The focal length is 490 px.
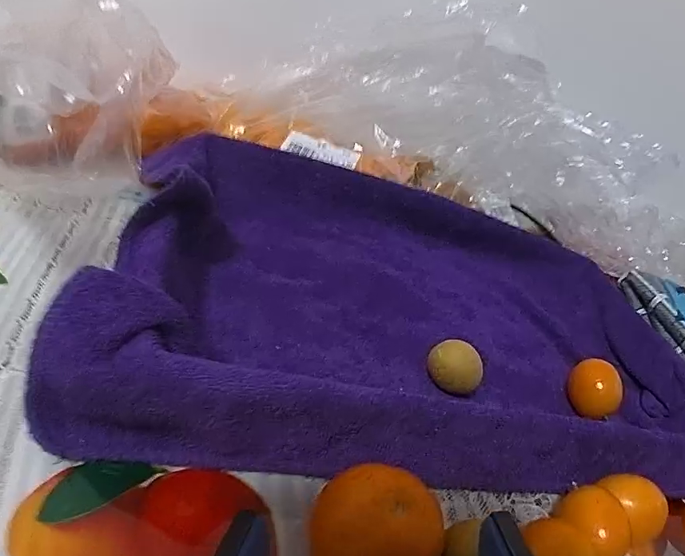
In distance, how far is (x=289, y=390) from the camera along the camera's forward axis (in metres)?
0.138

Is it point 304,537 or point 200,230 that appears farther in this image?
point 200,230

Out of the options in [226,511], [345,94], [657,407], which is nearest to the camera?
[226,511]

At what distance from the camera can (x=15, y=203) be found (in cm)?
23.0

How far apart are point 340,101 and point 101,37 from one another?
243 mm

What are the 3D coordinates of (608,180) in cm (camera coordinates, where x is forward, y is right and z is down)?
(47.1, 28.0, -12.0)

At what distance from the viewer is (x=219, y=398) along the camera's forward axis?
131mm

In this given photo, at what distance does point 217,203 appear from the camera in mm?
278

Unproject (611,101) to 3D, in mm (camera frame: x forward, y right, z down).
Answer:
(474, 291, -219)

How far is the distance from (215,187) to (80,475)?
7.52 inches

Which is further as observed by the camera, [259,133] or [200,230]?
[259,133]

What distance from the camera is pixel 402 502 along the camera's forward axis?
0.408 ft

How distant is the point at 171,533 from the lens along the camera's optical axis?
0.121m

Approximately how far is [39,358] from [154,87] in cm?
25.6

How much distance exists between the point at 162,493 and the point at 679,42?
0.648m

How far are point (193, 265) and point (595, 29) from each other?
474mm

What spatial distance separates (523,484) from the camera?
174mm

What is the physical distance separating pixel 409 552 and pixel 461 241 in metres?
0.266

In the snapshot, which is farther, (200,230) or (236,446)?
(200,230)

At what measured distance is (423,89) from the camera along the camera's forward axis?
1.389ft

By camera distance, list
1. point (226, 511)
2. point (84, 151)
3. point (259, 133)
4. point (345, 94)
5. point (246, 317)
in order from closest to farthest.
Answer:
point (226, 511)
point (246, 317)
point (84, 151)
point (259, 133)
point (345, 94)

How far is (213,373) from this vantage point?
131 millimetres

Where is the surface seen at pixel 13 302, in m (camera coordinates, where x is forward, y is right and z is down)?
(0.174, -0.138, 0.002)
